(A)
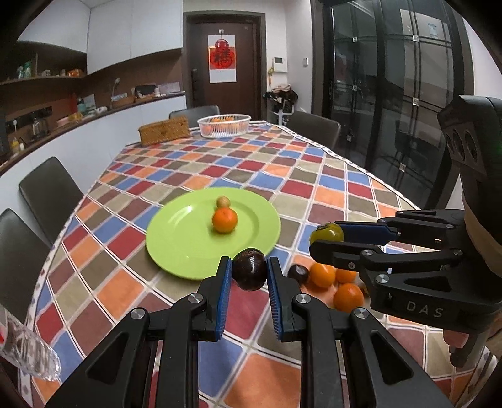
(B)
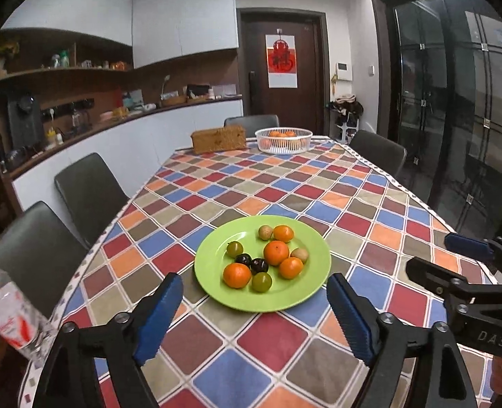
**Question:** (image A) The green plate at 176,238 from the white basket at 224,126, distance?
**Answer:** 628 millimetres

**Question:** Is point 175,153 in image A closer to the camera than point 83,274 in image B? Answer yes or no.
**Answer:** No

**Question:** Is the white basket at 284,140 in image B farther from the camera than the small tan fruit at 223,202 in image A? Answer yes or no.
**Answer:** Yes

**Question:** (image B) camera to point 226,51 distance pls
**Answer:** 1617 millimetres

